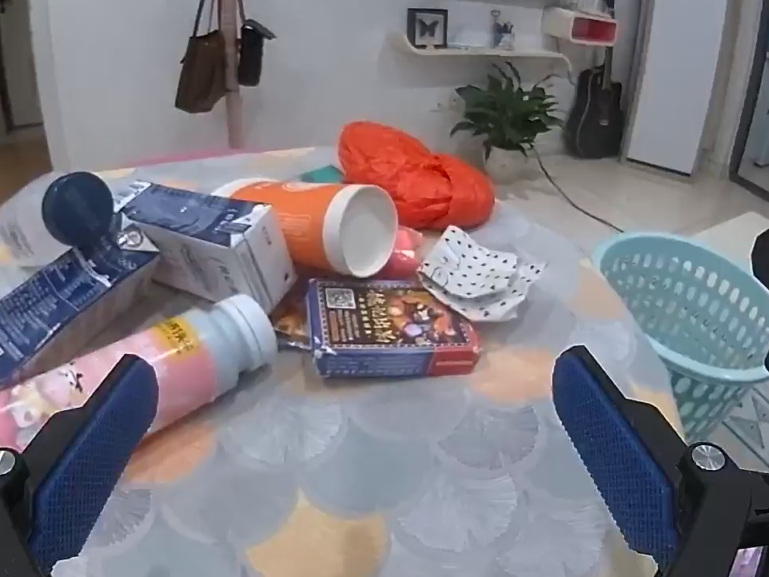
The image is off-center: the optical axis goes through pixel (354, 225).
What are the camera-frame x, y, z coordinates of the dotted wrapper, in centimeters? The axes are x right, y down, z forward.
(7.5, 3.3, 29.7)
